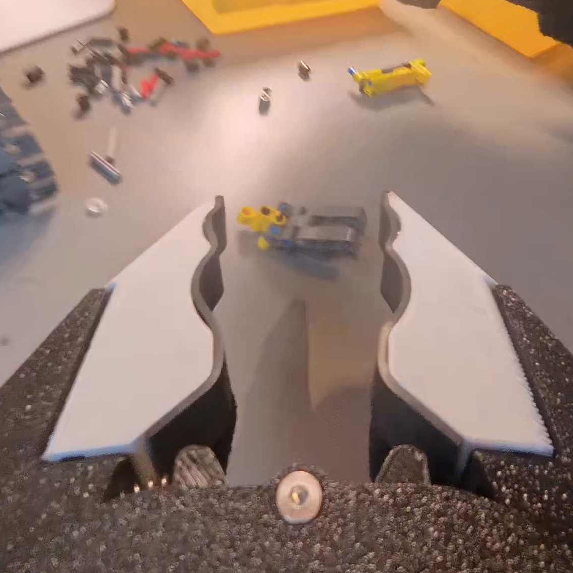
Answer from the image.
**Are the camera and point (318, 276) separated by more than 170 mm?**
yes

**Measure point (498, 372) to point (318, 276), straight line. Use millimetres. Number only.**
143

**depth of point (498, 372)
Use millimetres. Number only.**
73

